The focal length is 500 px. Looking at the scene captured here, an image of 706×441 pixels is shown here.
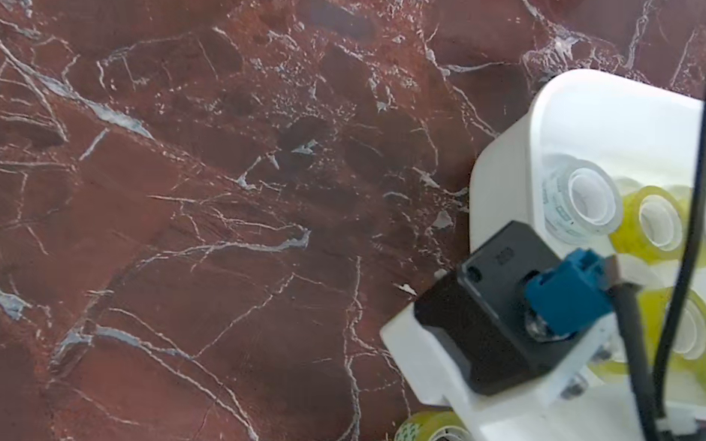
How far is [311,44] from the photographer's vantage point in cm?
31.7

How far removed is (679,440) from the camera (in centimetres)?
17.7

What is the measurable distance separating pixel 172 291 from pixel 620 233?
0.286 metres

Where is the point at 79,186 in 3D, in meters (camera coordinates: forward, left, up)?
(0.228, 0.135, 0.016)

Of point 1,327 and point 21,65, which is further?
point 21,65

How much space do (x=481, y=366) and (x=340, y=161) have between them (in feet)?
0.592

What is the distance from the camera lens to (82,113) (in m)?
0.239

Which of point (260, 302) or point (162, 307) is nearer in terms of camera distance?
point (162, 307)

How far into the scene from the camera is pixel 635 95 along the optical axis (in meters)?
0.329

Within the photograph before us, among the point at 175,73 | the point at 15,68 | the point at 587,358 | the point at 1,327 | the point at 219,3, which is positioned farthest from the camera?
the point at 219,3

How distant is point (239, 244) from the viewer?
0.259 m

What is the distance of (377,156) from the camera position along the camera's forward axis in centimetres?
31.5

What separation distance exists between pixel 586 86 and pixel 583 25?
14.5 cm

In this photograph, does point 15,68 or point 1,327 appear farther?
point 15,68

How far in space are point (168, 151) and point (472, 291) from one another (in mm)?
181

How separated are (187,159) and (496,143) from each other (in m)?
0.172

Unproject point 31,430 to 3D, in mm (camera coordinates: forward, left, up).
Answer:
(189, 138, -85)

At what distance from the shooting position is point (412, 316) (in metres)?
0.152

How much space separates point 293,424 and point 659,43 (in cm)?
40.7

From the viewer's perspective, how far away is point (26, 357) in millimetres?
196

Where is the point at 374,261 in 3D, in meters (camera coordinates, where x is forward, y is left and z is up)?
(0.293, -0.009, -0.022)

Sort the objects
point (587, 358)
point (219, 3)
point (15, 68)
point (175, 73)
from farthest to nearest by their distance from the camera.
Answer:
point (219, 3) → point (175, 73) → point (15, 68) → point (587, 358)

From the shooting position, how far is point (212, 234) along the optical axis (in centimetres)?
25.3
